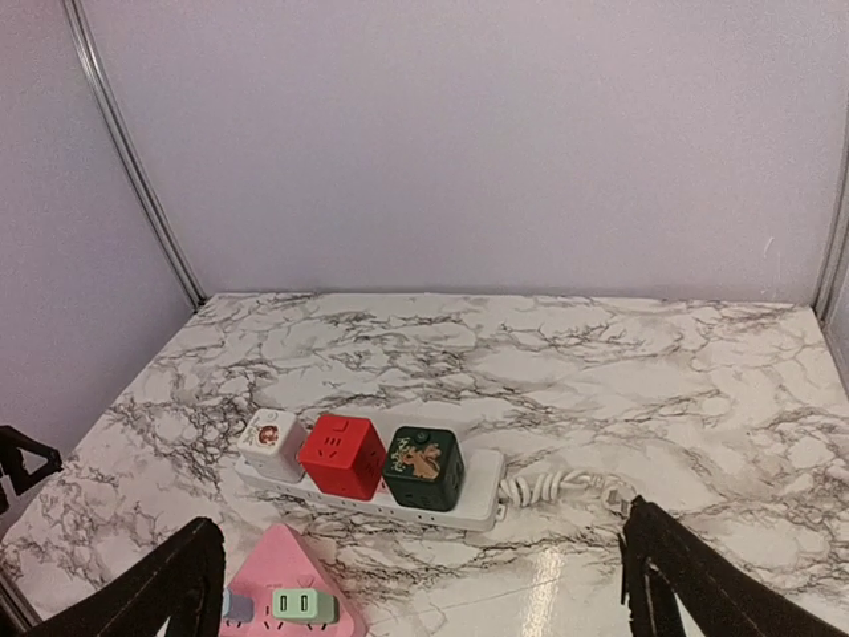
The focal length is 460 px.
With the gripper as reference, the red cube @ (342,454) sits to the left.
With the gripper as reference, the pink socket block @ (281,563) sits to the left.
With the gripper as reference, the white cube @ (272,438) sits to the left.
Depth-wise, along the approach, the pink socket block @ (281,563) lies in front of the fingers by seventeen centimetres.
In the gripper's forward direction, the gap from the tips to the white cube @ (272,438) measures twenty-seven centimetres.
